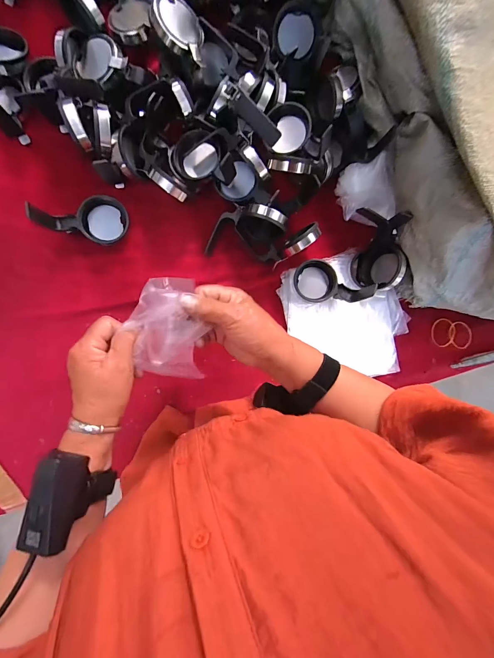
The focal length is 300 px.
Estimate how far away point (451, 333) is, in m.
0.559
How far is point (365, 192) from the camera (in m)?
0.478
